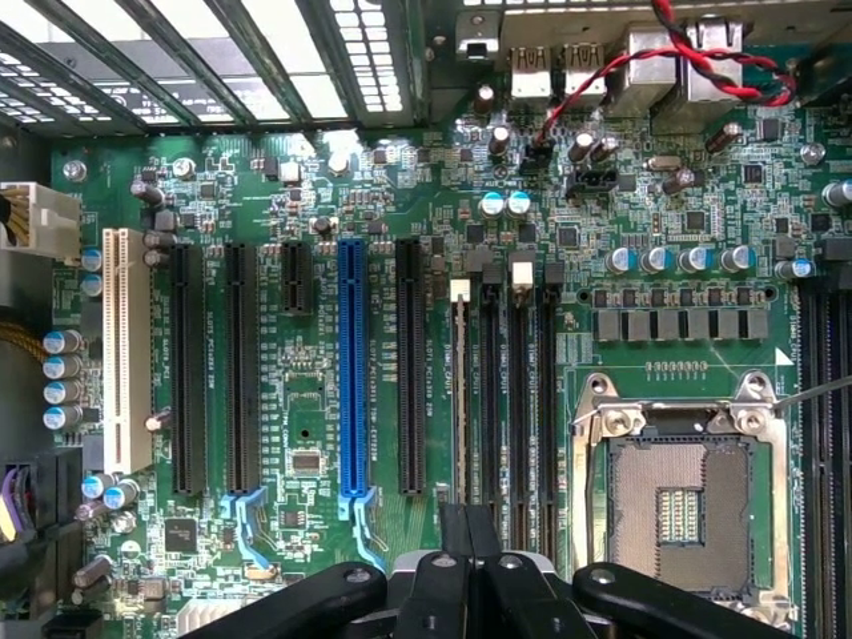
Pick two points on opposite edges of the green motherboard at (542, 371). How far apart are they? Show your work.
True size ≈ 23.6 cm
Edge pixels: (151, 375), (797, 369)
Size in pixels = √((797 − 151)² + (375 − 369)²) = 646 px
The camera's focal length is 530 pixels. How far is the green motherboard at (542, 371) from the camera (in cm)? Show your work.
Distance = focal length × true size ÷ size in pixels = 530 × 23.6 ÷ 646 = 19.4 cm
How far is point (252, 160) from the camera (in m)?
0.194
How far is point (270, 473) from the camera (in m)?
0.193
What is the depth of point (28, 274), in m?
0.190
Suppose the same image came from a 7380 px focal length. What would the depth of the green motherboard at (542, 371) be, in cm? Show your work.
Distance = focal length × true size ÷ size in pixels = 7380 × 23.6 ÷ 646 = 269.6 cm
